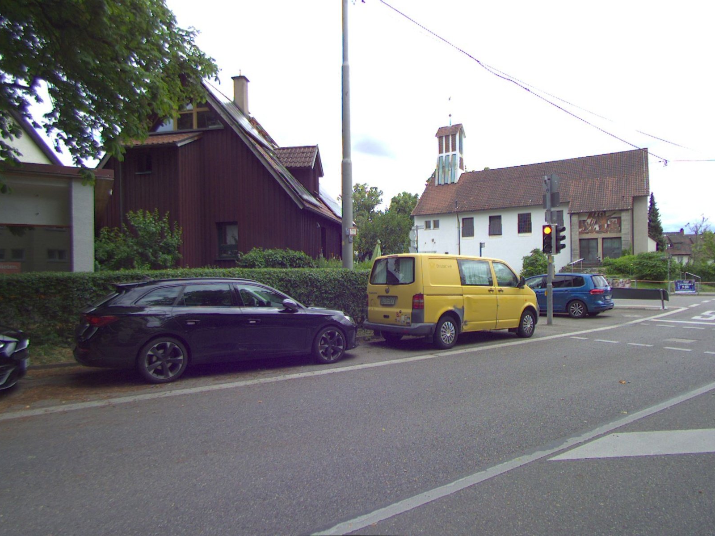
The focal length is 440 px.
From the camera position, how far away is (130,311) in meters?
6.02

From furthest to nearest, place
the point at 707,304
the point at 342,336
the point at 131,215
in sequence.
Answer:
the point at 707,304
the point at 131,215
the point at 342,336

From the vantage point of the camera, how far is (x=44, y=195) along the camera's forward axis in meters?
12.0

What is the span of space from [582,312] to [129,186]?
17.0 metres

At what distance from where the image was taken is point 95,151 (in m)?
8.83

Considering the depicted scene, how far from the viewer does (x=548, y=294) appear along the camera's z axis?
13948 millimetres

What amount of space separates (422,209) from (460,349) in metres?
47.9

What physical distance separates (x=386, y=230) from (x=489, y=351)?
13.2 metres

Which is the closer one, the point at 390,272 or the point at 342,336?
the point at 342,336

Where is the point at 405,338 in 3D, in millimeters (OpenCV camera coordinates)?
(1112, 1576, 10194)

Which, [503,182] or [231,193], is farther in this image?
[503,182]

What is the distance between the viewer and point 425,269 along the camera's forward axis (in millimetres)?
8993

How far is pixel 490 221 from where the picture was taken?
51800 mm

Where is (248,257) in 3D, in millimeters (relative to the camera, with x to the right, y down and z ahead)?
(-3570, -348, 14472)

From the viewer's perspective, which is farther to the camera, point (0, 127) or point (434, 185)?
point (434, 185)

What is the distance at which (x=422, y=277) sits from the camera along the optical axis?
893cm

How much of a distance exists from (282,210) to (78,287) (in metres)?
8.81

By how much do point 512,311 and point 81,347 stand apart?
348 inches

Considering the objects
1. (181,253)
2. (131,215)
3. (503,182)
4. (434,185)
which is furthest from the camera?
(434,185)

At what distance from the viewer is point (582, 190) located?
4645 centimetres

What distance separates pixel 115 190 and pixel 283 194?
598 centimetres

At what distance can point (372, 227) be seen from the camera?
20877 mm

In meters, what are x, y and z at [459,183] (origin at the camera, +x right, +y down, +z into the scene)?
(13.21, -10.48, 56.84)
